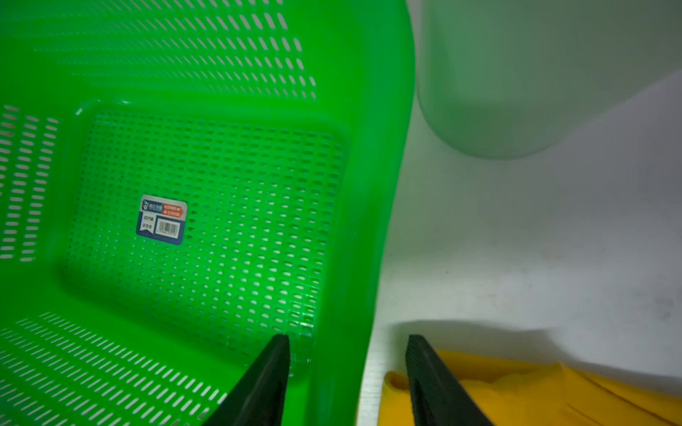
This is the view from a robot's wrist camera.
[request] In which lateral direction, left or right, does the yellow t-shirt near (517, 391) sit relative to the gripper?
[reply] Right, as far as I can tell.
